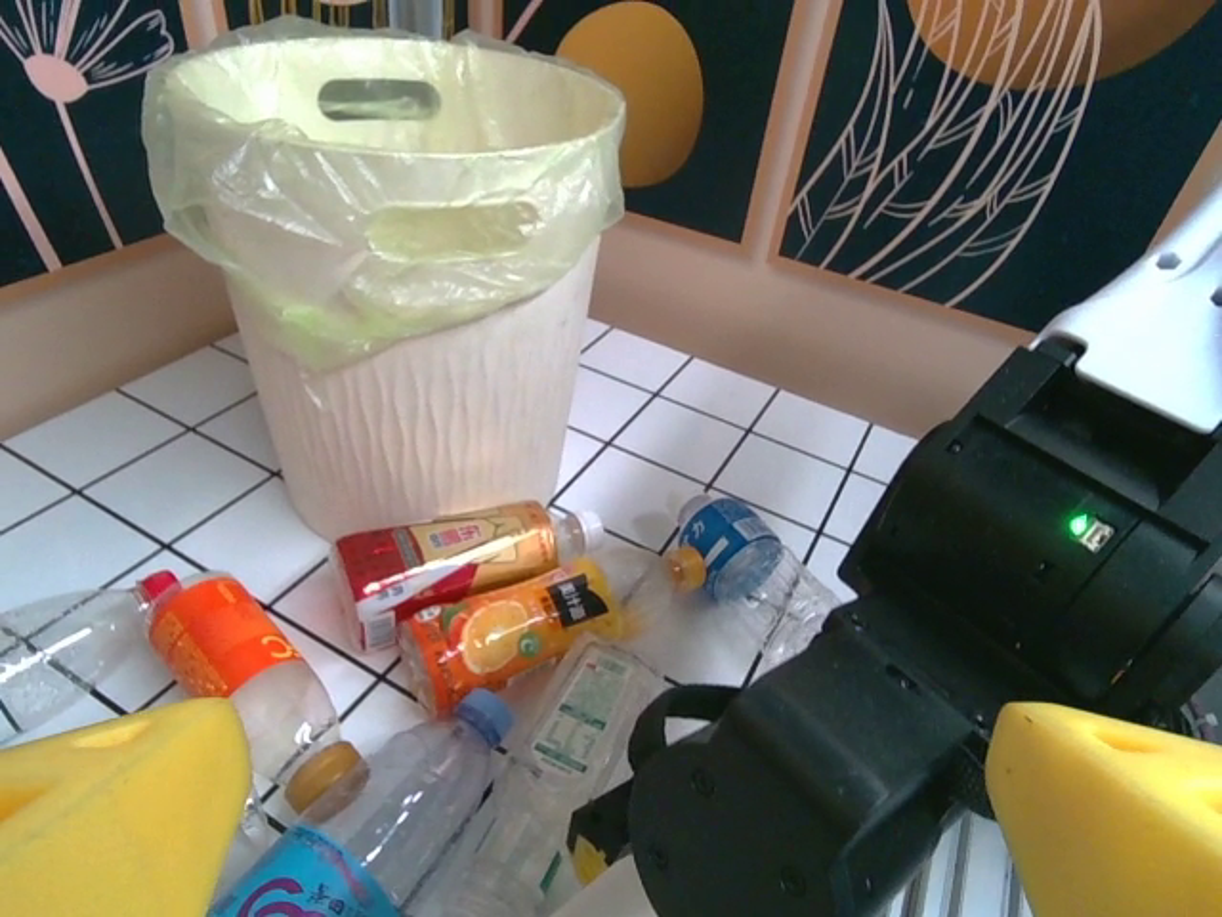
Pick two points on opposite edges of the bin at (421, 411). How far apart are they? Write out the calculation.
Physical size ≈ 22.1 cm
Edge pixels: (229, 293), (610, 224)
Apparent size = √((610 - 229)² + (293 - 224)²) = 387 px
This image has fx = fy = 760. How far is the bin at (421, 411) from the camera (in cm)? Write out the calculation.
Depth = focal length × physical size / apparent size = 760 × 22.1 / 387 = 43.4 cm
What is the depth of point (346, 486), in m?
0.505
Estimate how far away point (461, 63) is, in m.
0.558
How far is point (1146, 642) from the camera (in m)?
0.167
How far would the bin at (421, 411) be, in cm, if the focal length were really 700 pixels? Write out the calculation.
Depth = focal length × physical size / apparent size = 700 × 22.1 / 387 = 40.0 cm
